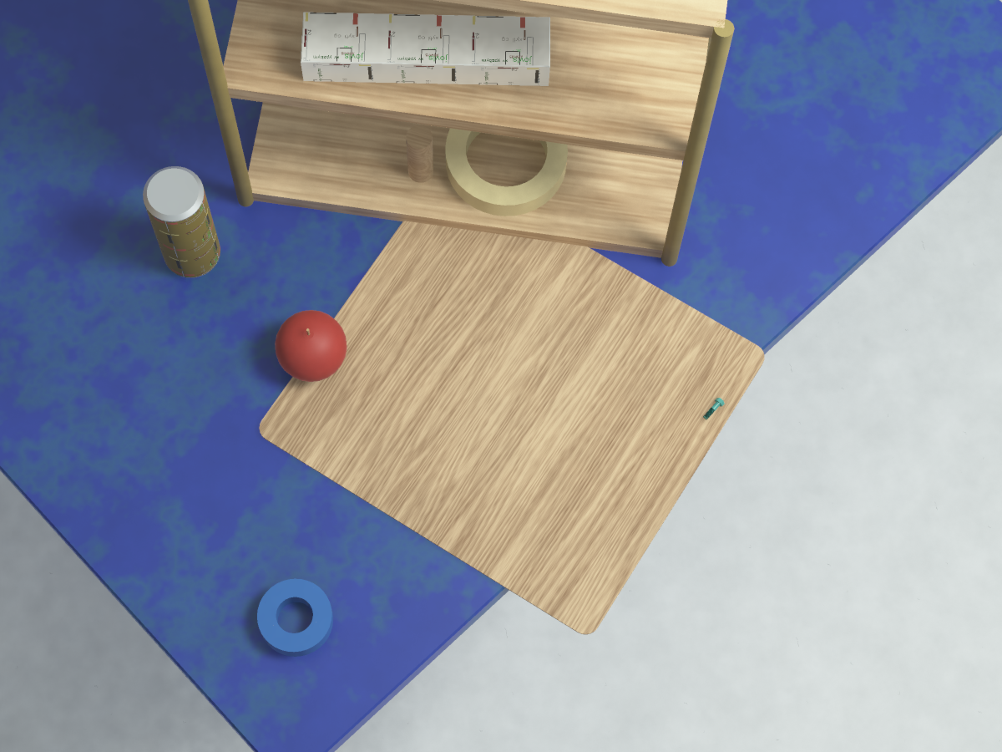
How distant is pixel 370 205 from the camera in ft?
6.177

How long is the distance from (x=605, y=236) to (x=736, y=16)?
27.9 cm

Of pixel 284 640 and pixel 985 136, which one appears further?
pixel 985 136

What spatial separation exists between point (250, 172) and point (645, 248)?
1.234 feet

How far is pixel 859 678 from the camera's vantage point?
245.9cm

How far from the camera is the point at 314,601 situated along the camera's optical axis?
1751 mm

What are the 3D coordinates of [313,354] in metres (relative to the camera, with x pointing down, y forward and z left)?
(-0.019, 1.788, 0.166)

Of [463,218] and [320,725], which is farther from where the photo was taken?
[463,218]

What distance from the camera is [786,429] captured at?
2.567 metres

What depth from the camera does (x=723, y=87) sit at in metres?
1.950

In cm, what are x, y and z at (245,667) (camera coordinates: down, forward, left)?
(25.2, 174.9, 22.1)

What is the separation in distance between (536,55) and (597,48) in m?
0.068

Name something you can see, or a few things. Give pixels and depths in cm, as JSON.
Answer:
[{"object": "can", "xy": [182, 221], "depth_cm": 175.5}]

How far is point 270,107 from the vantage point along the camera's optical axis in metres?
1.916

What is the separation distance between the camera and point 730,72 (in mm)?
1956

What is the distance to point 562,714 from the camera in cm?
243.8

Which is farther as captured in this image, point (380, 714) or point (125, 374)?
point (380, 714)

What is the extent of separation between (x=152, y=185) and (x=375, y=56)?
24.0 cm
